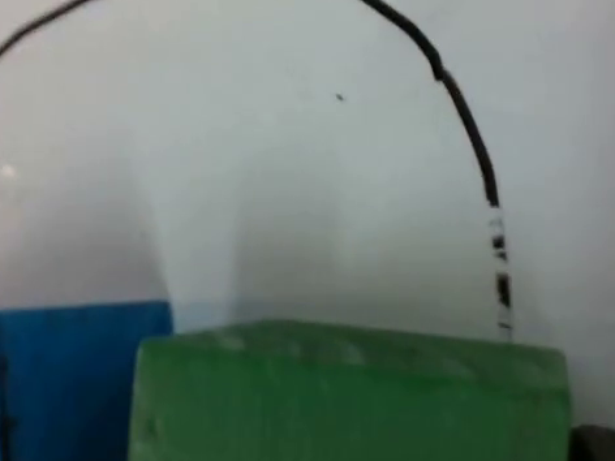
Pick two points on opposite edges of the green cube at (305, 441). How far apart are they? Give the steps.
Physical size ≈ 5.0 cm
Endpoints: (129, 441), (568, 441)
Size in pixels = 568 − 129 = 439 px
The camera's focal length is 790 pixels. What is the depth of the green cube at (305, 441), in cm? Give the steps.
Depth = focal length × physical size / size in pixels = 790 × 5.0 / 439 = 9.0 cm
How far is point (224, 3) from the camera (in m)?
0.14
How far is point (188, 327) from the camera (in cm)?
14.4
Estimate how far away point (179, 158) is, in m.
0.14
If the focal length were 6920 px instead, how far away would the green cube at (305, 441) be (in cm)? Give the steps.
Depth = focal length × physical size / size in pixels = 6920 × 5.0 / 439 = 78.8 cm
